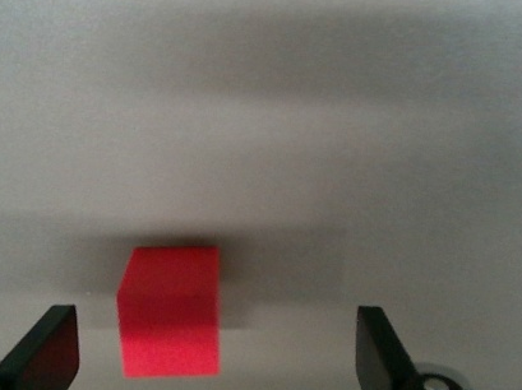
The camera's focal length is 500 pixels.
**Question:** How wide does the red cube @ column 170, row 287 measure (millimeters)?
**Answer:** The red cube @ column 170, row 287: about 33 mm.

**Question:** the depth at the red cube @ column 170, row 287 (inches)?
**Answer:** The depth is 7 in.

